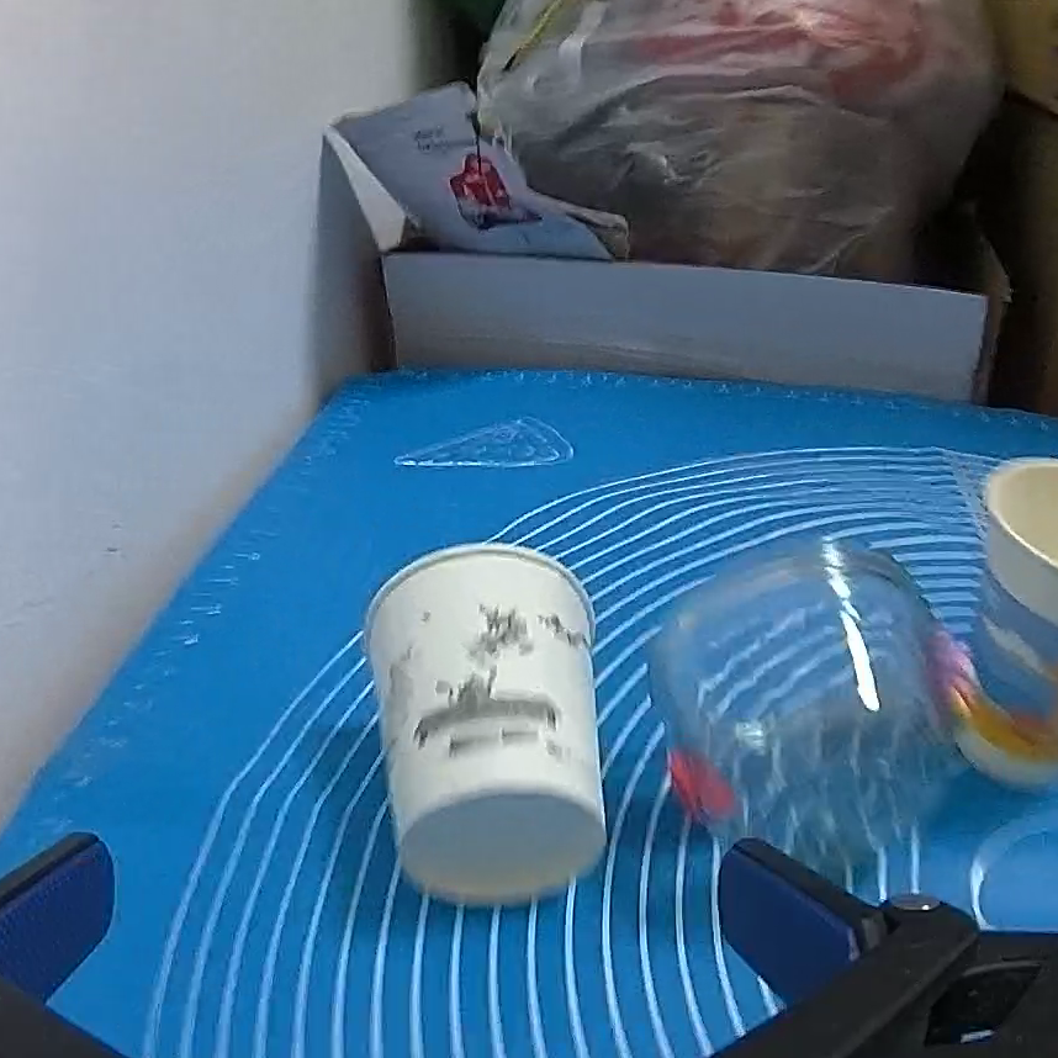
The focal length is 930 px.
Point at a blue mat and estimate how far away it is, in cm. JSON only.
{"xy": [294, 1004], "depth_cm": 21.9}
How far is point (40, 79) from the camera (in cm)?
26.3
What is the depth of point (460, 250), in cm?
52.2
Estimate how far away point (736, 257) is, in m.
0.47
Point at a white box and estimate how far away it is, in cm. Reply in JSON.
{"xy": [676, 313], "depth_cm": 47.7}
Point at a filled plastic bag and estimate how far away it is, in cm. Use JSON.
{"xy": [738, 79], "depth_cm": 44.6}
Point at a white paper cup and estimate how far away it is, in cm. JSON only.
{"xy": [486, 719], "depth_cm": 21.7}
